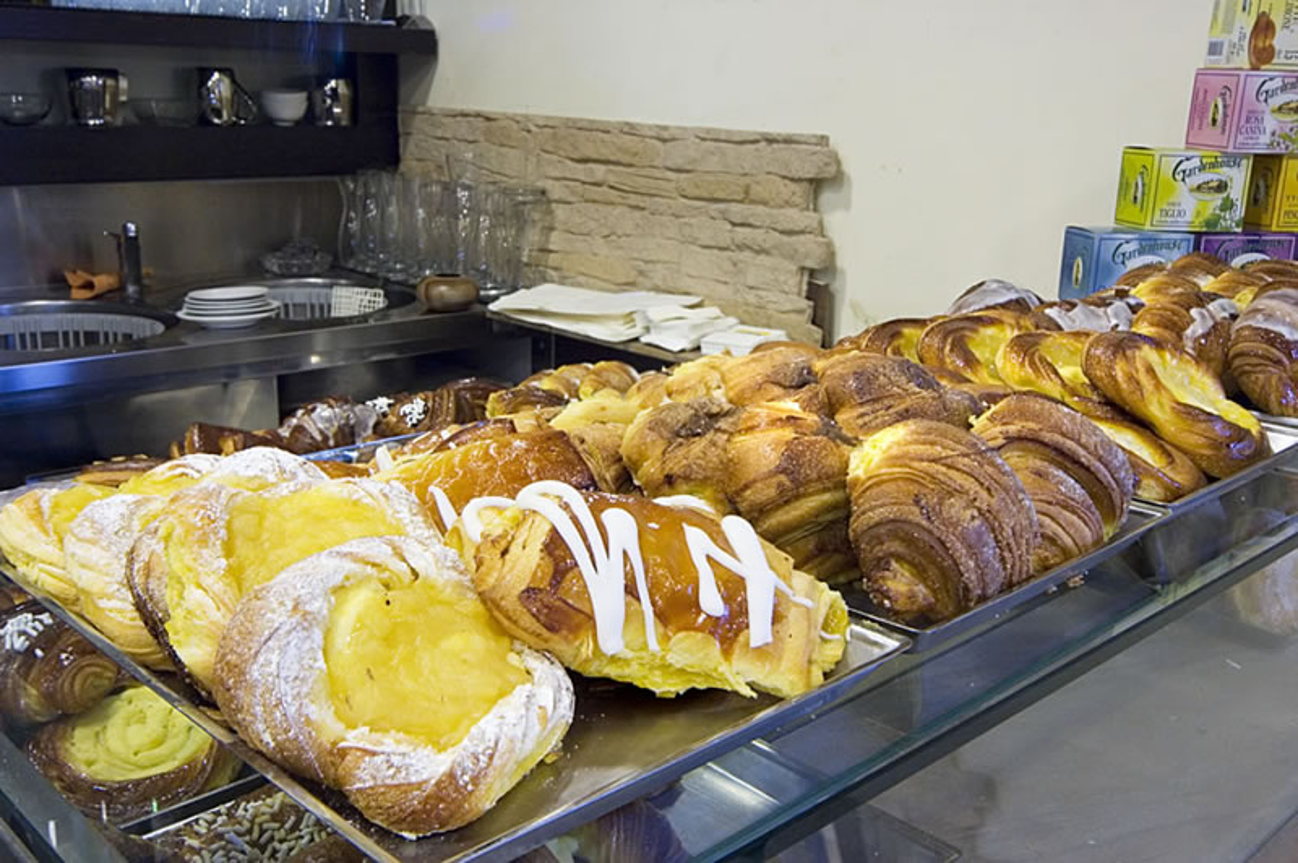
**Question:** What is the true 3D distance from the metal tray at <1018, 596> to the blue box at <1112, 255>?
**Answer:** About 0.67 metres.

**Question:** Which is the closer of the two, the metal tray at <1018, 596> or the blue box at <1112, 255>?
**Answer:** That would be the metal tray.

**Question:** From end to end, how long is the yellow box at <1181, 190>?
**Answer:** Roughly 0.11 metres at its longest.

